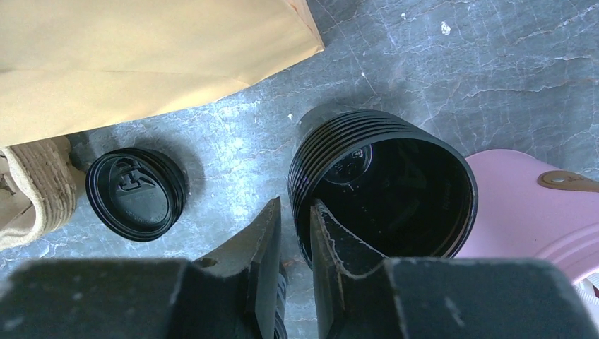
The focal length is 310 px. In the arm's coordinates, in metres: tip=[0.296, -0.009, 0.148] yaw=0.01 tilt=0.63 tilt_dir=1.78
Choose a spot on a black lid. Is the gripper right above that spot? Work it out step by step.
Black lid: at (135, 188)
Going straight down, the gripper lands at: (294, 204)
Gap right in the picture ≈ -0.173 m
Gap up in the picture ≈ -0.040 m (as if seen from straight overhead; perspective puts the point's pixel above the landing spot)
Picture right, in the arm's axes = (cos(yaw), sin(yaw)) = (cos(0.01), sin(0.01)) = (1.000, 0.010)
Picture up, in the arm's axes = (-sin(yaw), cos(yaw)) = (-0.010, 1.000)
Move = gap right · picture right + gap up · picture up = -0.173 · (1.000, 0.010) + (-0.040) · (-0.010, 1.000) = (-0.173, -0.042) m
New position = tip + move = (0.296, -0.009) + (-0.173, -0.042) = (0.123, -0.051) m
Length of the move = √((-0.173)² + (-0.042)²) = 0.178 m
Lined up (within 0.02 m)? 0.178 ≥ 0.02, so no
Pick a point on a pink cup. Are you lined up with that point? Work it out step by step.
Pink cup: at (537, 220)
Going straight down, the gripper lands at: (294, 204)
Gap right in the picture ≈ 0.129 m
Gap up in the picture ≈ -0.013 m
Picture right, in the arm's axes = (cos(yaw), sin(yaw)) = (cos(0.01), sin(0.01)) = (1.000, 0.010)
Picture up, in the arm's axes = (-sin(yaw), cos(yaw)) = (-0.010, 1.000)
Move = gap right · picture right + gap up · picture up = 0.129 · (1.000, 0.010) + (-0.013) · (-0.010, 1.000) = (0.129, -0.012) m
New position = tip + move = (0.296, -0.009) + (0.129, -0.012) = (0.425, -0.021) m
Length of the move = √(0.129² + (-0.012)²) = 0.130 m
Lined up (within 0.02 m)? 0.130 ≥ 0.02, so no
